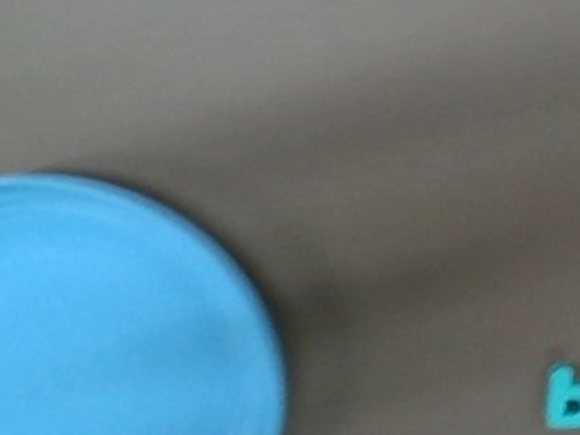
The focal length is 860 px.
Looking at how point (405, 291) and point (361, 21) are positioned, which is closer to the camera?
point (361, 21)

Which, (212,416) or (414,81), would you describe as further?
(212,416)

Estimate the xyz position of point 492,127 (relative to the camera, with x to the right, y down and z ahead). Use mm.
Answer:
(88, -39, 369)

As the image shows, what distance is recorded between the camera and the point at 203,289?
1.239 feet

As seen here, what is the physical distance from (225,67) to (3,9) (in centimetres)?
9.1

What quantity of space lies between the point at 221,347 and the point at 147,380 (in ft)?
0.129

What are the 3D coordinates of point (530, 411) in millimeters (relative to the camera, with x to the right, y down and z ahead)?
(116, 94, 404)

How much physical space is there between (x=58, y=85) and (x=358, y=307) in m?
0.160

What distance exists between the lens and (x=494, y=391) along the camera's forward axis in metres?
0.401

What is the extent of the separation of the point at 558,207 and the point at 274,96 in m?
0.135

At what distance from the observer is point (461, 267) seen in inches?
15.18

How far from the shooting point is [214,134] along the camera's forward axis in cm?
37.2

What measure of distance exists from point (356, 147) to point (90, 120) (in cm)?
11.3

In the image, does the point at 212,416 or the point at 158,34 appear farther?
the point at 212,416

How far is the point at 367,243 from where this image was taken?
0.383m

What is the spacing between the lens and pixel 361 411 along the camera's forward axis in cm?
40.4

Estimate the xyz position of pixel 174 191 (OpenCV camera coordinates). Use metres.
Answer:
(-0.049, -0.010, 0.379)

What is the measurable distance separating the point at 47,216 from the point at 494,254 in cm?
19.5

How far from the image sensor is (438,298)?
0.389 m

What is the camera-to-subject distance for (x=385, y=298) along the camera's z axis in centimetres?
39.0

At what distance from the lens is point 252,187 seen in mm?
378
